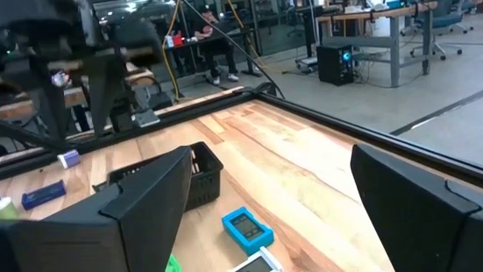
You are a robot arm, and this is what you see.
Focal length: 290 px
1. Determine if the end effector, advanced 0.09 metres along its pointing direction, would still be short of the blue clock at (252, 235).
Yep
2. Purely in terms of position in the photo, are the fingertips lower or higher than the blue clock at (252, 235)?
Higher
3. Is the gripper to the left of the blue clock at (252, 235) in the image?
Nope
